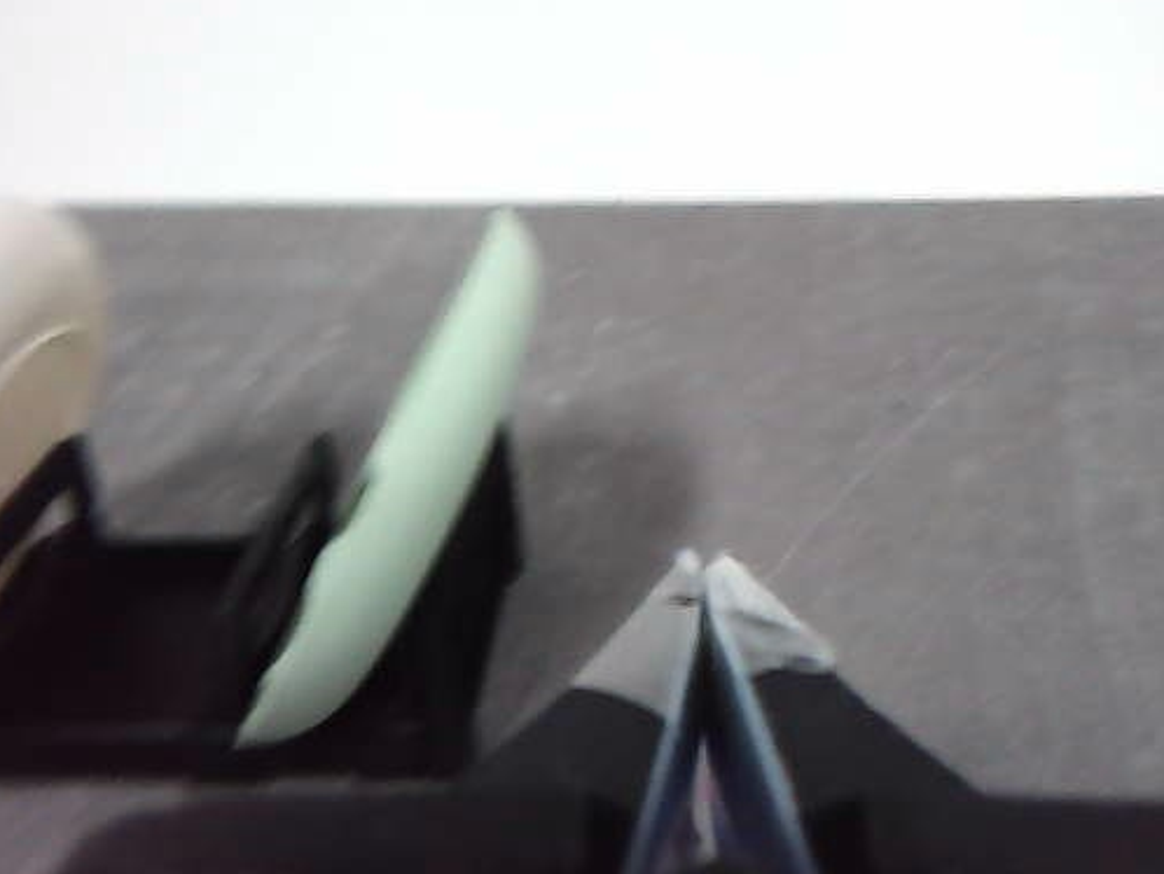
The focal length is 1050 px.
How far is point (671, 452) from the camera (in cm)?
53.8
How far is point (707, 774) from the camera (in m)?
0.12
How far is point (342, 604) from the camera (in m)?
0.28
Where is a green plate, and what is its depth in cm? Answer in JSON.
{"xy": [396, 508], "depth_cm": 28.4}
